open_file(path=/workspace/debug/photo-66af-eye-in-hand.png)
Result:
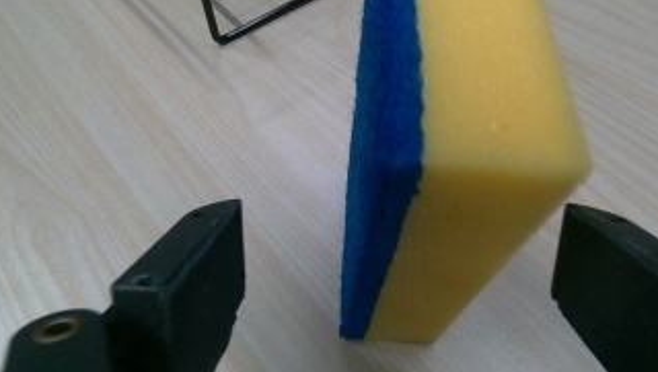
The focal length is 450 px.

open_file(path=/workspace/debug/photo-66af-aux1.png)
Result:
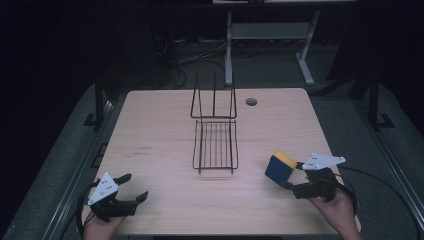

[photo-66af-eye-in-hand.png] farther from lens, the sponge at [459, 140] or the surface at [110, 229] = The surface at [110, 229]
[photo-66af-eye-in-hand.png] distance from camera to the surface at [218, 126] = 209 mm
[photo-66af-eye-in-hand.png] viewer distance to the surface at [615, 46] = 243 mm
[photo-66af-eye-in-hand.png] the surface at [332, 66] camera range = 230 mm
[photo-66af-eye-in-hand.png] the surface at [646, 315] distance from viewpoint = 69 mm
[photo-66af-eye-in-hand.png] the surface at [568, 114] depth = 67 mm
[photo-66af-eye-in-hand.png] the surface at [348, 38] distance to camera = 242 mm
